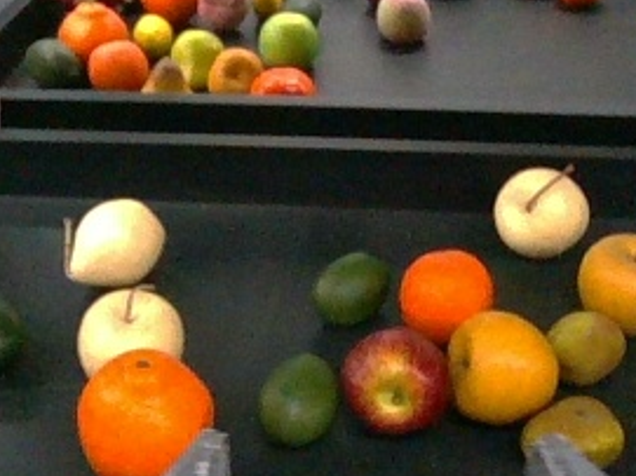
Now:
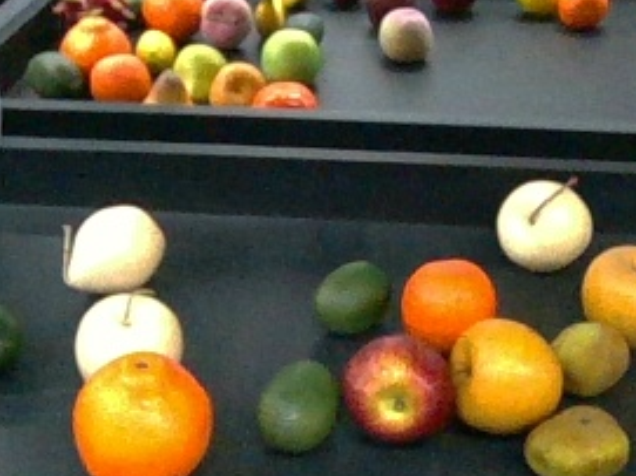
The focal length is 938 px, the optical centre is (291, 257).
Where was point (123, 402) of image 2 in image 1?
[125, 400]
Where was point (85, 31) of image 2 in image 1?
[82, 17]
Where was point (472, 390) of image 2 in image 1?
[470, 382]
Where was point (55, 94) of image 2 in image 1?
[52, 83]
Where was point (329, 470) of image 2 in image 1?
[329, 462]
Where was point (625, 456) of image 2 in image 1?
[619, 445]
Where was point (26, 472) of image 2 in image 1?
[32, 469]
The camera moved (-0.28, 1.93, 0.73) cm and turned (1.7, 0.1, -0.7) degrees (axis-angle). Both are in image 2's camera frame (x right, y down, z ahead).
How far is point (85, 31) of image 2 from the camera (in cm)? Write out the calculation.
Same point in image 1: (82, 17)
Lens distortion: small
Corrected for the turn = (82, 17) rotated by (-1.7, -0.1, 0.7) degrees = (85, 44)
Parallax in y = 44 - 31 = 13 px
Pixels from centre = 44 - 257 = -213 px
Depth = (focal length * move down - pixels from centre * move ahead) / parallax = (938 * 1.93 - (-213) * 0.73) / 13 = (1810.34 - (-155.49)) / 13 = 1965.83 / 13 = 151.2 cm
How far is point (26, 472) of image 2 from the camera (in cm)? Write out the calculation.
Same point in image 1: (32, 469)
Lens distortion: small
Corrected for the turn = (32, 469) rotated by (-1.7, -0.1, 0.7) degrees = (26, 495)
Parallax in y = 495 - 472 = 23 px
Pixels from centre = 495 - 257 = 238 px
Depth = (focal length * move down - pixels from centre * move ahead) / parallax = (938 * 1.93 - 238 * 0.73) / 23 = (1810.34 - 173.74) / 23 = 1636.6 / 23 = 71.2 cm
